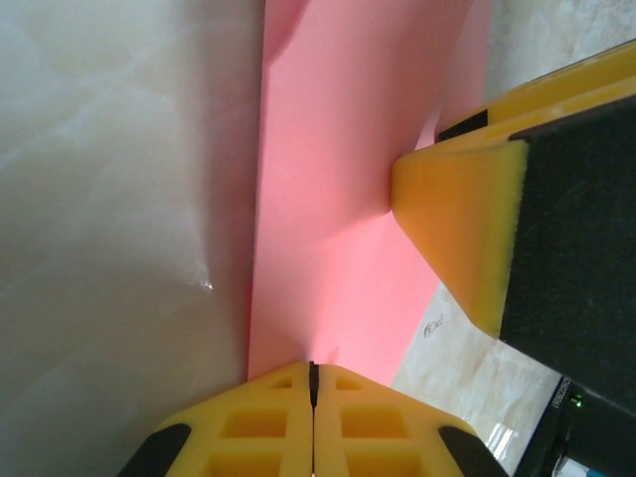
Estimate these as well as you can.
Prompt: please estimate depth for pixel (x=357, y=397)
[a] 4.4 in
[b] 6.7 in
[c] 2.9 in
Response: c

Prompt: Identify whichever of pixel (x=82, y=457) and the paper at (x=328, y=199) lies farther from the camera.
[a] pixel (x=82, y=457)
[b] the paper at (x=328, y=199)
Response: b

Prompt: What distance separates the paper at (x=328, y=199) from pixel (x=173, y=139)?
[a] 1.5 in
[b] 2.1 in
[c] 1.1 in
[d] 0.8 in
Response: a

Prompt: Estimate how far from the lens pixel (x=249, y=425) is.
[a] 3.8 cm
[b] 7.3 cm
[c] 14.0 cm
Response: b

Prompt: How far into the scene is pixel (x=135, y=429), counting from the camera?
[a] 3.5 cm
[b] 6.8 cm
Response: b

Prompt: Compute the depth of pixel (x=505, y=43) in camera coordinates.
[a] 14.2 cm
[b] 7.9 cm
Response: a

